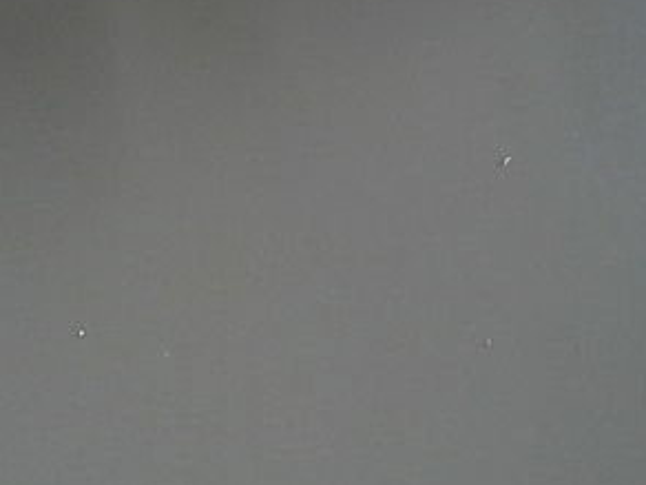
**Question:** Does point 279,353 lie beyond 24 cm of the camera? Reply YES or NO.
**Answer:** YES

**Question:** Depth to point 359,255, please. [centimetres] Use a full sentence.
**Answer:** From the look of it, point 359,255 is 36.6 cm from the camera.

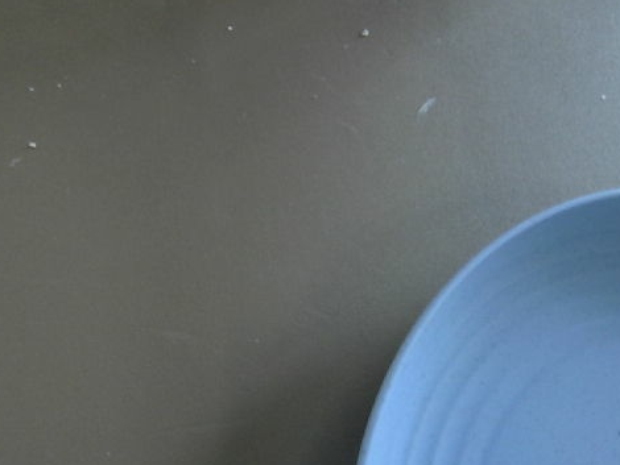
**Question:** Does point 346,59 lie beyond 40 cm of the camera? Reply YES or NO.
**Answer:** NO

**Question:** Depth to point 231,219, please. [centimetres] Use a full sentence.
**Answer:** From the look of it, point 231,219 is 19.5 cm from the camera.

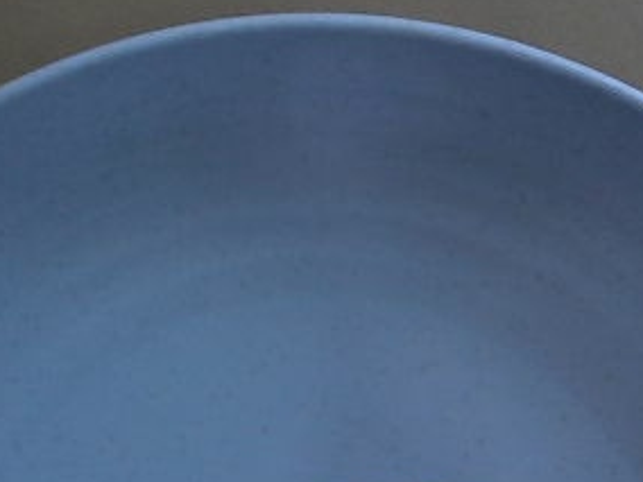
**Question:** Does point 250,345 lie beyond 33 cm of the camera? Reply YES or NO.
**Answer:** NO

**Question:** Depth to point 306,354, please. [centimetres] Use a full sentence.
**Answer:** From the look of it, point 306,354 is 19.8 cm from the camera.

